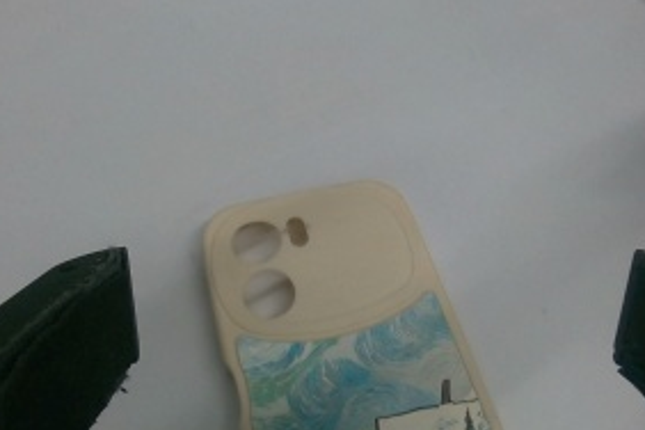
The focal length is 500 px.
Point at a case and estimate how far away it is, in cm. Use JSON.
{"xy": [351, 337], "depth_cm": 17.0}
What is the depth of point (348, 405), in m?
0.158
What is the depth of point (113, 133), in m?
0.217
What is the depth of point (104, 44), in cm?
24.3
